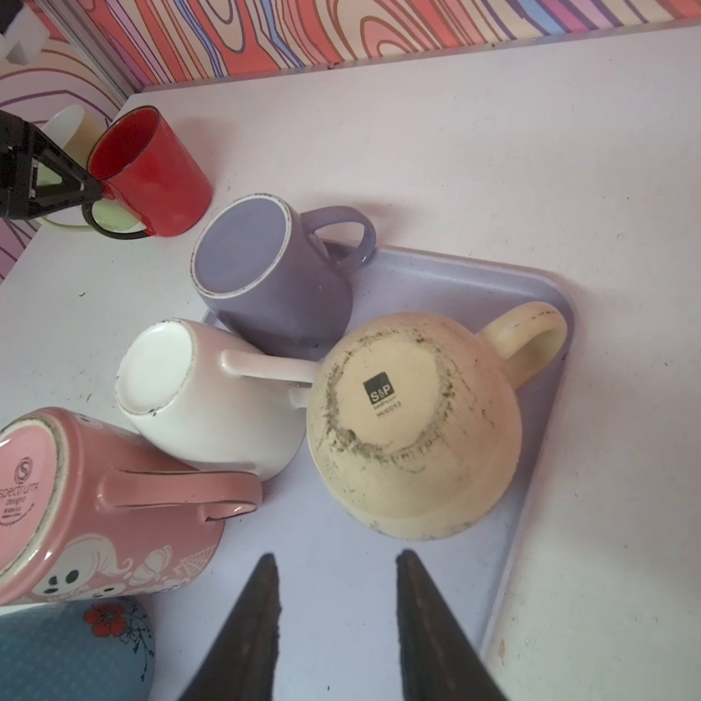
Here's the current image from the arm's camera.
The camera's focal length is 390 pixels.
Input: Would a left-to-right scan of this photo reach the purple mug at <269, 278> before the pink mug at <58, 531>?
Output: No.
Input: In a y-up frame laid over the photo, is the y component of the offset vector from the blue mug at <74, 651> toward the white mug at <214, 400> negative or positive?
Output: Positive.
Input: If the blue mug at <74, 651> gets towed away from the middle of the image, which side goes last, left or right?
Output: Right.
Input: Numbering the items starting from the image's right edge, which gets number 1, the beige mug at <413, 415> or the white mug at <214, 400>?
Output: The beige mug.
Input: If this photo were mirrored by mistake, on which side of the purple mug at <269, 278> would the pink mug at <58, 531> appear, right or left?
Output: Right.
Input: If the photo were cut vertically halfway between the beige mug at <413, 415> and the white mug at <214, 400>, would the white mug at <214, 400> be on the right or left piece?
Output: Left.
